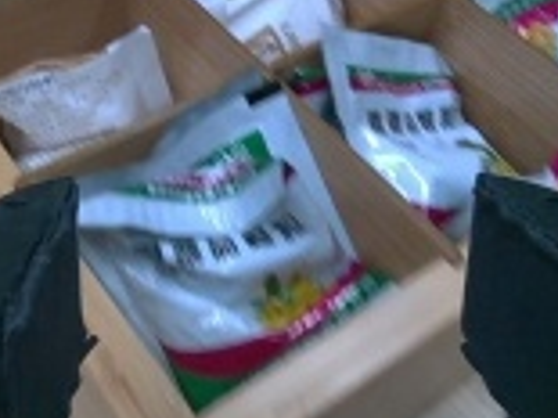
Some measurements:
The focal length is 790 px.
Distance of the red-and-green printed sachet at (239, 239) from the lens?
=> Around 0.185 m.
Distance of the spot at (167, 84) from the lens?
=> Around 0.246 m.
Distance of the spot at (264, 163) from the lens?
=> Around 0.193 m.
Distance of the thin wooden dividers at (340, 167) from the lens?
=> Around 0.195 m.
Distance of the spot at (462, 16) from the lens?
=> Around 0.235 m.
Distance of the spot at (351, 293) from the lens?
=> Around 0.196 m.
